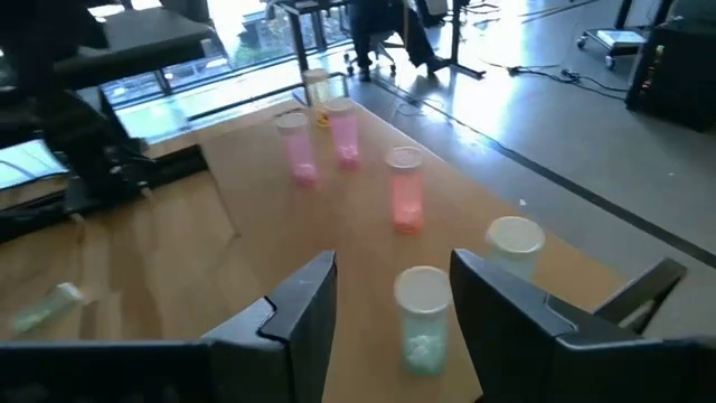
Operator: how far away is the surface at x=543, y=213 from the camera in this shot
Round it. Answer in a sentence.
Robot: The distance from the camera to the surface at x=543, y=213 is 5 feet.
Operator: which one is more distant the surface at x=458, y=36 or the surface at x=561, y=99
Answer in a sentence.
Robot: As for the surface at x=458, y=36 and the surface at x=561, y=99, the farther away is the surface at x=458, y=36.
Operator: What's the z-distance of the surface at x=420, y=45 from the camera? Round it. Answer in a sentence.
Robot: The distance from the camera to the surface at x=420, y=45 comes out to 10 feet.
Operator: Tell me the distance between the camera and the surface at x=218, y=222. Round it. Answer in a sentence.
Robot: The surface at x=218, y=222 appears at a camera distance of 2 feet.
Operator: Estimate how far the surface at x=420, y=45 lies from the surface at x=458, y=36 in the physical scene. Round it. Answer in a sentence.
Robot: The surface at x=458, y=36 and the surface at x=420, y=45 are 1 foot apart.
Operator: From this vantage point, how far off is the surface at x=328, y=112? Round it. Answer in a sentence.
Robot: The surface at x=328, y=112 lies at roughly 1 foot from the camera.
